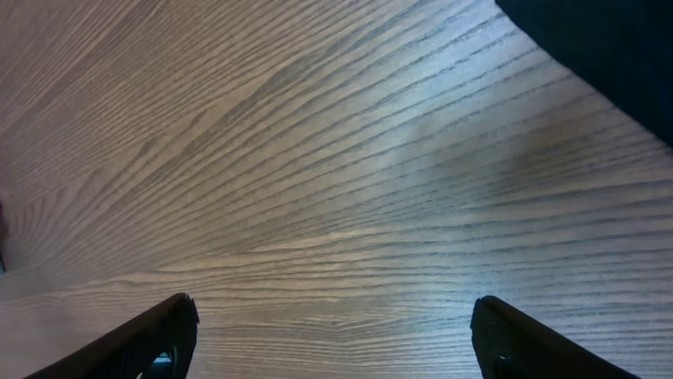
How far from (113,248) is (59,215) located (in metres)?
0.099

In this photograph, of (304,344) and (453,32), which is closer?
(453,32)

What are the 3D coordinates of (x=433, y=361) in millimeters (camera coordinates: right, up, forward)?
(73, -126, 246)

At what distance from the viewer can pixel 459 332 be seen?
230 mm

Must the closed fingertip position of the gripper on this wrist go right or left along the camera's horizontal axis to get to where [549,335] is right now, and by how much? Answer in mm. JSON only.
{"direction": "right", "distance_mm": 44}

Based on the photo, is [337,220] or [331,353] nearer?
[337,220]

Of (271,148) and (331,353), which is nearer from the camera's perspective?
(271,148)

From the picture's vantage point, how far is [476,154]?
19.4cm

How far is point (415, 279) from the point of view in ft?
0.765

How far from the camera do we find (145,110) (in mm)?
299

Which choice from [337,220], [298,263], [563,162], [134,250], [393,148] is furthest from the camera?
[134,250]

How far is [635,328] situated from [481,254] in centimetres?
8.6

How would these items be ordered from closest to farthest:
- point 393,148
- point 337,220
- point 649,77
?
point 649,77 < point 393,148 < point 337,220

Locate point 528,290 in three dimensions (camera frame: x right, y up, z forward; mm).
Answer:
(117, -61, 203)

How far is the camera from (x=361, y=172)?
22.8 centimetres

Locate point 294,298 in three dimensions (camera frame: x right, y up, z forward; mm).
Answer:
(-32, -93, 287)

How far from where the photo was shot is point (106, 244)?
390 mm

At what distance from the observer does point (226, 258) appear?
30.9 centimetres

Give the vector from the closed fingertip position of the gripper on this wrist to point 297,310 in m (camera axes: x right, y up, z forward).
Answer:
(-0.031, -0.069, 0.194)

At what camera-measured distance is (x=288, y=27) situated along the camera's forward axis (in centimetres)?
22.0

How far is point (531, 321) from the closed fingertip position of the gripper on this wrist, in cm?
4.9

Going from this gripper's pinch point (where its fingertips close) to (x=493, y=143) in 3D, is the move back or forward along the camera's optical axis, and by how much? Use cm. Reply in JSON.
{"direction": "forward", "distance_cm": 9.4}

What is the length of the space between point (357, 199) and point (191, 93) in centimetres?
15.8

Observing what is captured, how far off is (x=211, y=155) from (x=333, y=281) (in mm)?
142

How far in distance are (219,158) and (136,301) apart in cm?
24.2

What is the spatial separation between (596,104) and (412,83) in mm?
91

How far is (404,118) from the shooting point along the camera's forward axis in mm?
205
